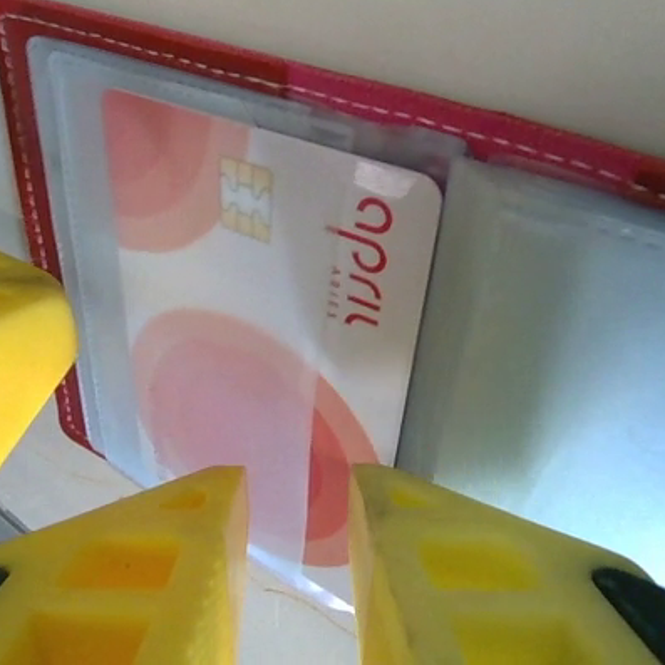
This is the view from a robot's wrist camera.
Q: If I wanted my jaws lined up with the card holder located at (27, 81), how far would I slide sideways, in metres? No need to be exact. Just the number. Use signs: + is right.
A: -0.05
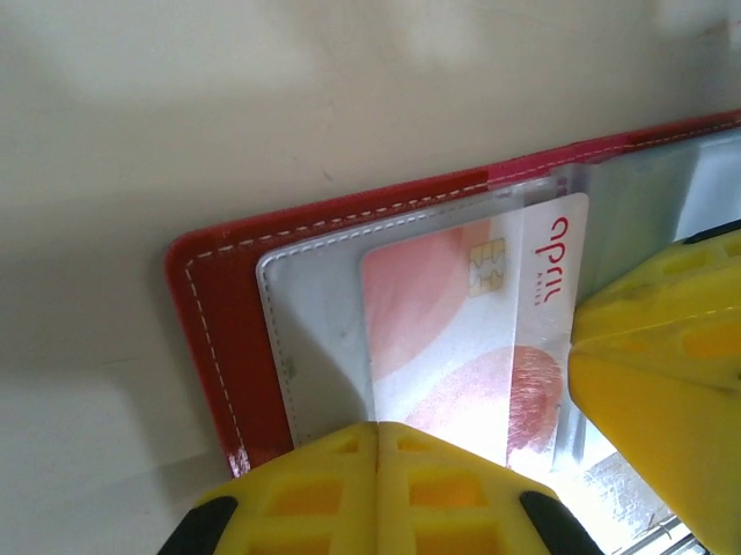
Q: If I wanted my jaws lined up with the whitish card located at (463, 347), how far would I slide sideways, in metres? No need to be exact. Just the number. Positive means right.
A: 0.02
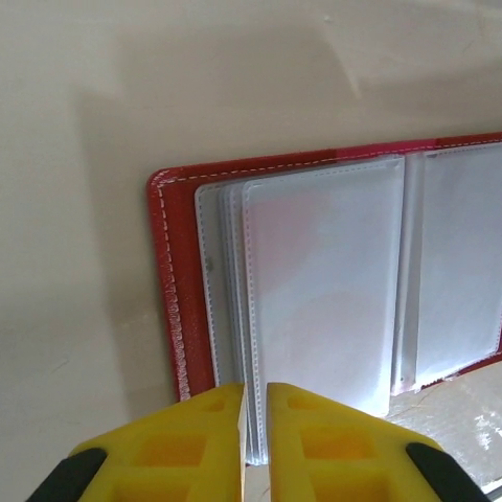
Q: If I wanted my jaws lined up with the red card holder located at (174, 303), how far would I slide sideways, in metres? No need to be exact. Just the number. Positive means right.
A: -0.02
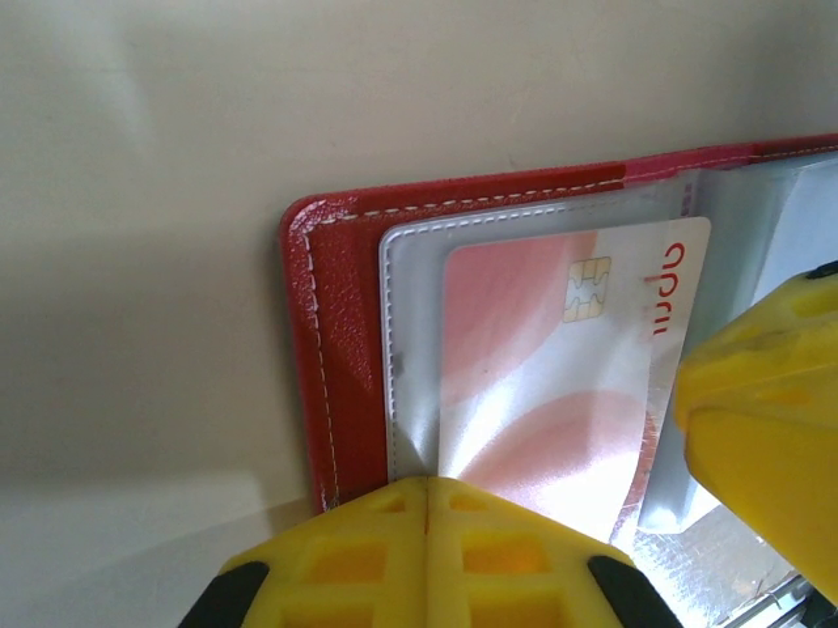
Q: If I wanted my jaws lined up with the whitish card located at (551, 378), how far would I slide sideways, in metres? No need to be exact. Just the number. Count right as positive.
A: 0.02
